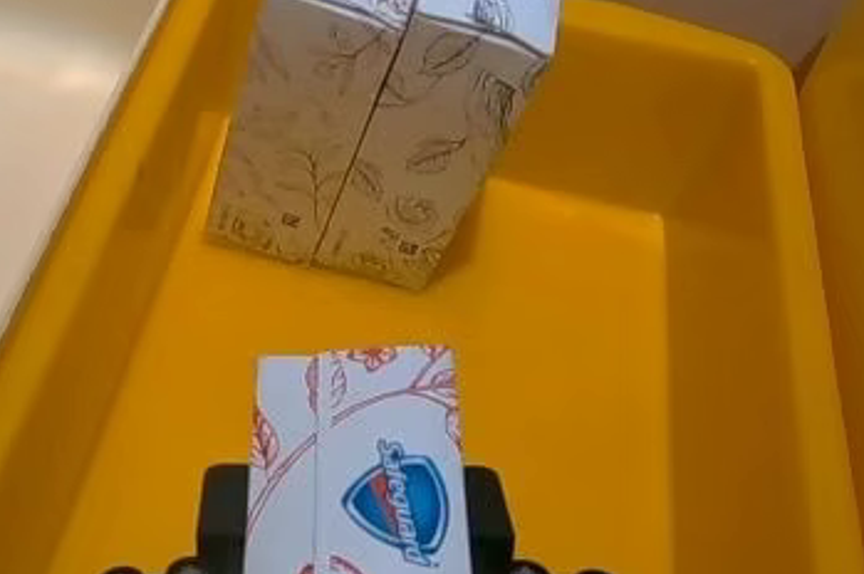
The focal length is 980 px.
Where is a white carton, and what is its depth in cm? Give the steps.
Position in the image: (365, 458)
Edges: (247, 531), (467, 526)
Size in pixels = √((467 − 247)² + (531 − 526)²) = 220 px
Actual size ≈ 3.4 cm
Depth = focal length × actual size ÷ size in pixels = 980 × 3.4 ÷ 220 = 15.1 cm
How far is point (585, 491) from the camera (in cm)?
27.4
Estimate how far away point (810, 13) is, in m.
0.302
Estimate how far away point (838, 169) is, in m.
0.247
